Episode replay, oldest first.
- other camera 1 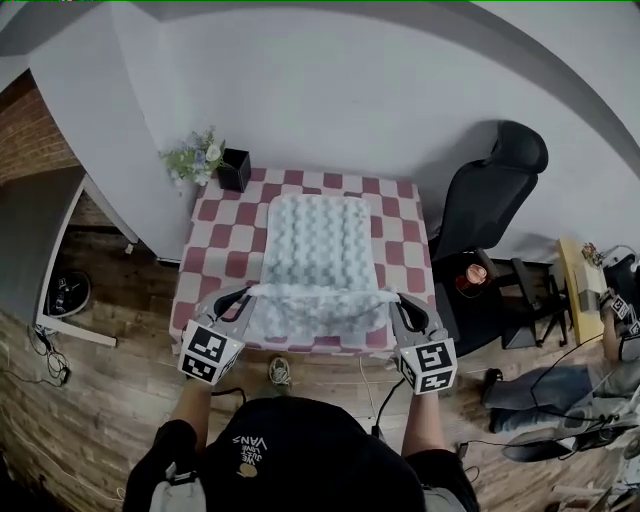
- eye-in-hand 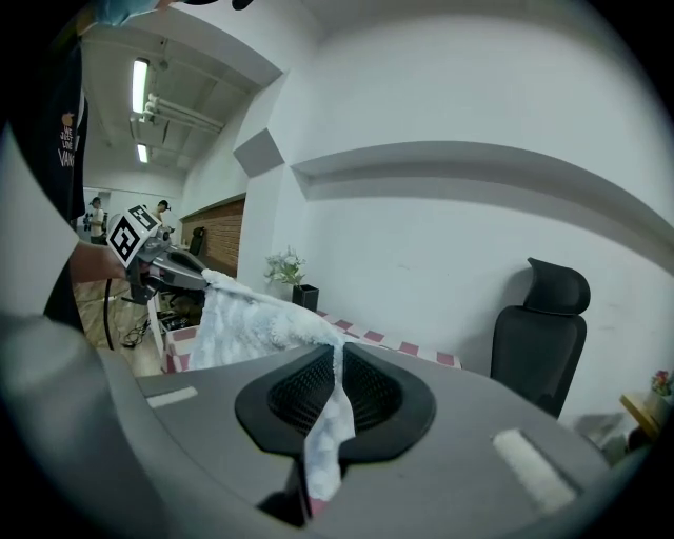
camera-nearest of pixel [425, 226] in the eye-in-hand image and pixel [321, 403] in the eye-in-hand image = pixel [321, 403] in the eye-in-hand image
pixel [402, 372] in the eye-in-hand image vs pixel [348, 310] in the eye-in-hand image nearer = pixel [402, 372] in the eye-in-hand image
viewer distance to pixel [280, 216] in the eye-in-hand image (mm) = 775
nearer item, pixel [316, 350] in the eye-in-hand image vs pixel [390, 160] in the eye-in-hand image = pixel [316, 350] in the eye-in-hand image
